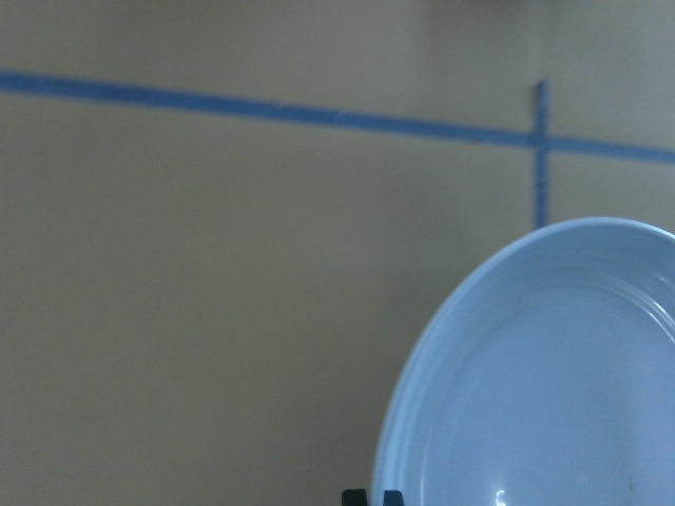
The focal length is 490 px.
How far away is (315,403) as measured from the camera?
288 mm

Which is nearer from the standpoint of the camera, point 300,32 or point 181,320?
point 181,320

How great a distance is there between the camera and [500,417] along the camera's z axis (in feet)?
0.641

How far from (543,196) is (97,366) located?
30.4cm

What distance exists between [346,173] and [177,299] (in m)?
0.126

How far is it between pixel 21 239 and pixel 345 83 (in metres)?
0.205

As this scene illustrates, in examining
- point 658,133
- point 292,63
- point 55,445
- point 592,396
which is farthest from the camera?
point 658,133

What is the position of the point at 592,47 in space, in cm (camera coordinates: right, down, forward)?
(19.5, -16.0, 37.5)

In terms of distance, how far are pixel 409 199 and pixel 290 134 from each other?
0.283 ft

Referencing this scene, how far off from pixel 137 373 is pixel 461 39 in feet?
0.978

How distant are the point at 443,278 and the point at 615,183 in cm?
16.4

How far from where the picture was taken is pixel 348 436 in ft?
0.954

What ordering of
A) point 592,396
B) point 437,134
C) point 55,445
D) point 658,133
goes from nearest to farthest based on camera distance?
point 592,396 → point 55,445 → point 437,134 → point 658,133

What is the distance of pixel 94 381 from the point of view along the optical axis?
0.840 ft

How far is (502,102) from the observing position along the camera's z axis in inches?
13.60

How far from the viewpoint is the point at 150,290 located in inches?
10.53

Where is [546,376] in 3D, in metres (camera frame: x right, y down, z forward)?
(0.086, 0.050, 0.203)

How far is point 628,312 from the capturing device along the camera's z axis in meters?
0.213

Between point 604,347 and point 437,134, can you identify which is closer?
point 604,347

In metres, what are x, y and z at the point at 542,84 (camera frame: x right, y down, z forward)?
(0.149, -0.125, 0.357)

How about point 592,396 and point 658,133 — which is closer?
point 592,396

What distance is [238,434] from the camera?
274 mm

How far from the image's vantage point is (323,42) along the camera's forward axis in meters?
0.310
